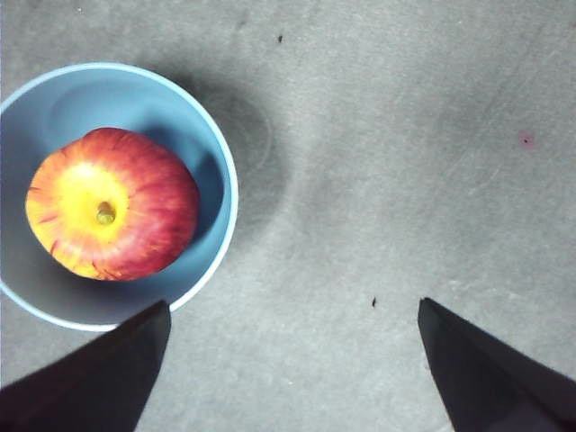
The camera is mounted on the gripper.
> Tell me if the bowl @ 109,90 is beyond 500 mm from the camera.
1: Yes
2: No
2
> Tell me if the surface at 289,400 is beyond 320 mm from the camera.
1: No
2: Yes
1
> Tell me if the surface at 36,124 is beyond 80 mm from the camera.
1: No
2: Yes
2
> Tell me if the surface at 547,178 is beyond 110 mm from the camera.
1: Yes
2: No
1
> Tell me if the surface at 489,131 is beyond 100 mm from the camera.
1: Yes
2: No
1
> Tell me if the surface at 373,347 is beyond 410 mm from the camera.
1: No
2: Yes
1
